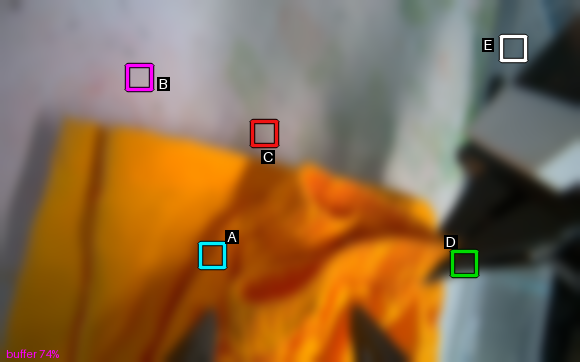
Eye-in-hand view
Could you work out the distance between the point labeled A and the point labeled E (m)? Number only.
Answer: 0.571
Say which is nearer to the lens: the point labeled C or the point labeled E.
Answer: point labeled C
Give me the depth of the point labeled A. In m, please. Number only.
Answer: 0.122
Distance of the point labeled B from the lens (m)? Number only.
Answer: 0.119
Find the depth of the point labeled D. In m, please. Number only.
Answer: 0.137
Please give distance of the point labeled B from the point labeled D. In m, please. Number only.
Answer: 0.234
